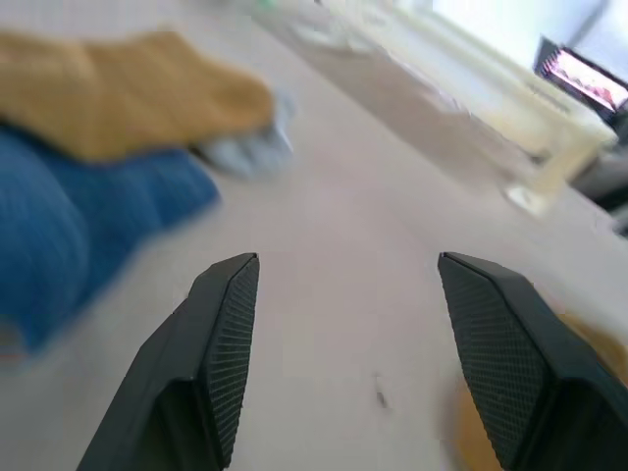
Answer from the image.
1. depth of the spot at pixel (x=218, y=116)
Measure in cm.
Around 23.3 centimetres.
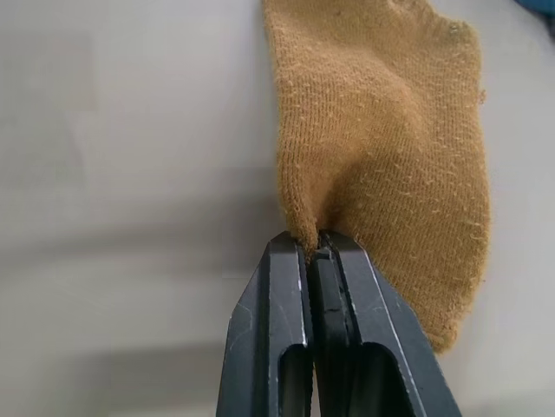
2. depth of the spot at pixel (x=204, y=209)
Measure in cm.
Around 9.8 centimetres.
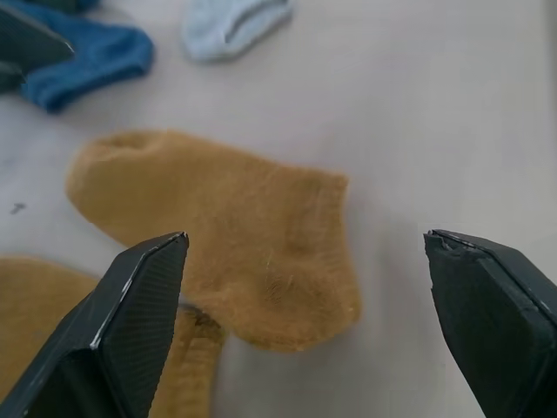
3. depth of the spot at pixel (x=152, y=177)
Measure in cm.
Around 15.5 centimetres.
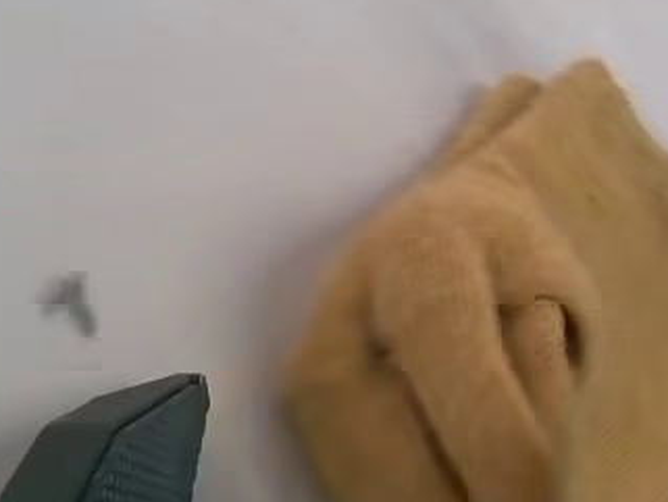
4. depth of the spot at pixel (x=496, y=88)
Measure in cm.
Around 21.1 centimetres.
